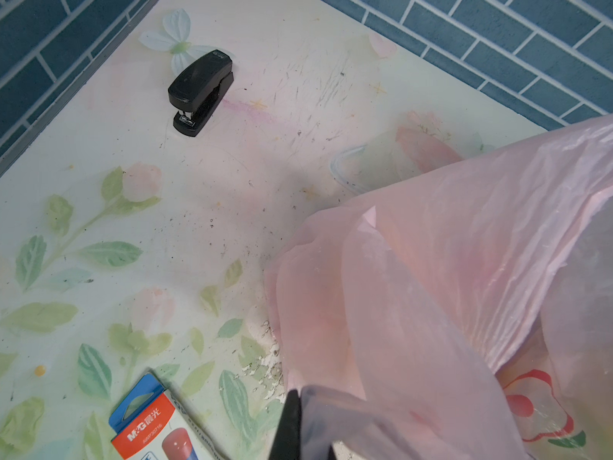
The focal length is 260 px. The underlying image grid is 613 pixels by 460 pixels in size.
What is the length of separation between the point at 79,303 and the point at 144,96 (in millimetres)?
238

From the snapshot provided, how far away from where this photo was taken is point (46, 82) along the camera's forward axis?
330 millimetres

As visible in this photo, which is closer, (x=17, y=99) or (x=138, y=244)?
(x=138, y=244)

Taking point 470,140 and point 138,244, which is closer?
point 138,244

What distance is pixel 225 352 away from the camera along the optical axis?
0.819 ft

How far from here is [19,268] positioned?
23.3 cm

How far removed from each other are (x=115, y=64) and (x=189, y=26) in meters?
0.118

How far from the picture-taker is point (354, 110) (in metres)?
0.409

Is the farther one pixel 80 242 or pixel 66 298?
pixel 80 242

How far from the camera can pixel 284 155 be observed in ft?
1.145

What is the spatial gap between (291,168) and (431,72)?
13.29 inches

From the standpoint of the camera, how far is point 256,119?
0.357m

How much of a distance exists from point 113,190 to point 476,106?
58.0 centimetres

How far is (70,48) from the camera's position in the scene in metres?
0.347

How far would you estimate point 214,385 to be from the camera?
0.237 meters

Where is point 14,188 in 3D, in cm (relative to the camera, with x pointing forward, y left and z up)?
(25.5, 29.5, 3.9)

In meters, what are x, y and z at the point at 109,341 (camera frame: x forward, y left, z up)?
(0.229, 0.185, -0.098)
